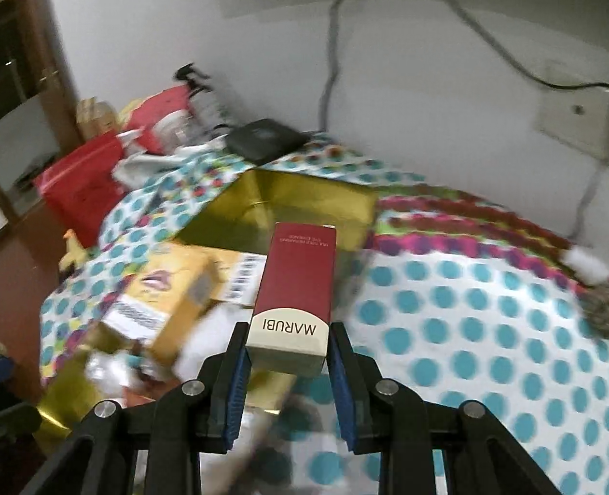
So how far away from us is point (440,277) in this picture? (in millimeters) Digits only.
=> 252
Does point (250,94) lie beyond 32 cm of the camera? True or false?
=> True.
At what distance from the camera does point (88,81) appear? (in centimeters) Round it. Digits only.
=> 101
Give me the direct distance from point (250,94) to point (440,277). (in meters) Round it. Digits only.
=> 0.45
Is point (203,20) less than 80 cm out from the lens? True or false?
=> True.
